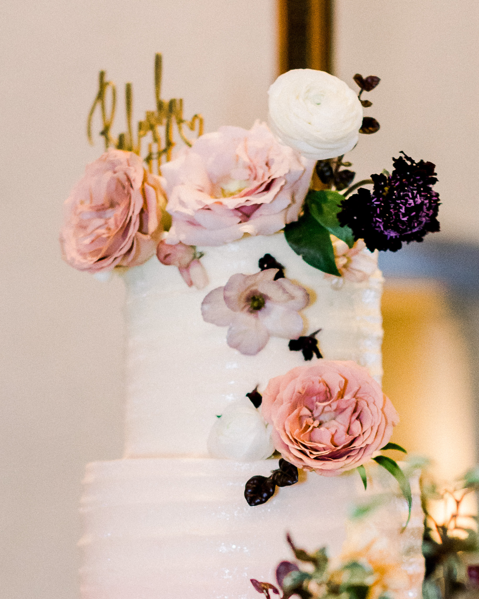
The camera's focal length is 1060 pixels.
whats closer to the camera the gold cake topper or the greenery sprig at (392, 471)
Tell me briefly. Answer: Going with the greenery sprig.
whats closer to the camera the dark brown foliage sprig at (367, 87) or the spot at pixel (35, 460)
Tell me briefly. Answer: Going with the dark brown foliage sprig at (367, 87).
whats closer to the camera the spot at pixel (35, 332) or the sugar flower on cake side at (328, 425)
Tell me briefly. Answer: Going with the sugar flower on cake side at (328, 425).
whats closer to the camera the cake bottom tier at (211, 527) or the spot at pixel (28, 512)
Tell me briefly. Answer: Going with the cake bottom tier at (211, 527).
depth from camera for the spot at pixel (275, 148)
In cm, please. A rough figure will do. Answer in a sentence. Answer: The camera is 63 cm from the spot at pixel (275, 148).
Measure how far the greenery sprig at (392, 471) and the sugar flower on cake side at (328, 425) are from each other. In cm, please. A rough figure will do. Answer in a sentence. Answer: It comes to 6 cm.
